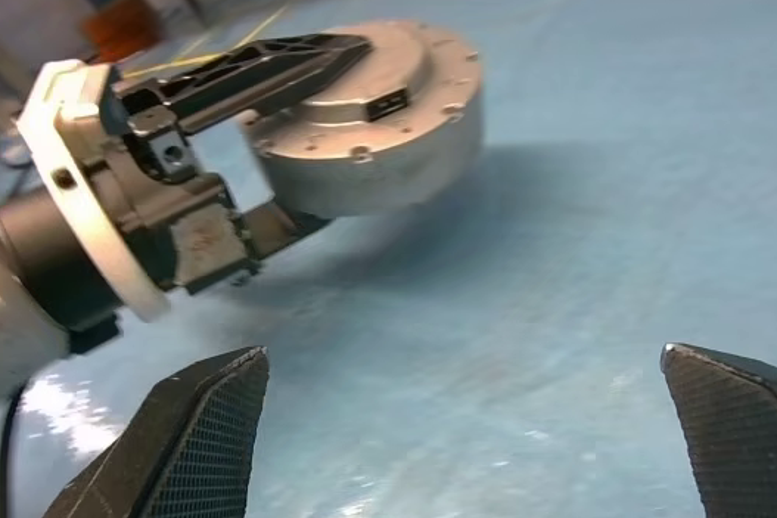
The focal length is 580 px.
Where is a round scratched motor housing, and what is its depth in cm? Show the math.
Pixel: (388, 136)
Opposite edges: (248, 138), (481, 99)
Size in pixels = √((481 - 248)² + (138 - 99)²) = 236 px
True size ≈ 8.0 cm
Distance from the camera = focal length · true size / size in pixels = 580 · 8.0 / 236 = 19.7 cm
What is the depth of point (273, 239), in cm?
21.4
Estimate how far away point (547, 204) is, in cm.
23.4
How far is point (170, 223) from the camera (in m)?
0.179
